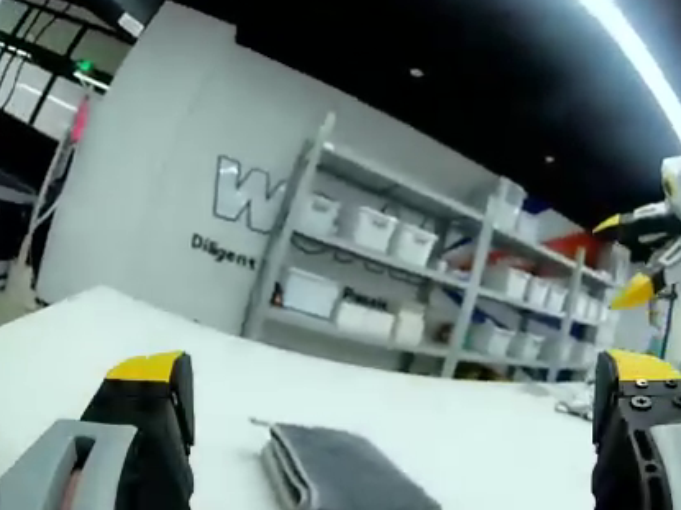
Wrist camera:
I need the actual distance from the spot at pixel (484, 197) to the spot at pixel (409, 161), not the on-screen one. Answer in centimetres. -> Somewhere around 79 cm.
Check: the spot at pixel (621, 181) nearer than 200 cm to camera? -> Nope
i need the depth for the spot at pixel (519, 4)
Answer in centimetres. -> That's 153 cm.
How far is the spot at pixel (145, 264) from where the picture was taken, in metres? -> 2.34 m or so.
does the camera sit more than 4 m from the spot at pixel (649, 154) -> Nope
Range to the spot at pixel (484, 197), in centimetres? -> Approximately 299 cm.
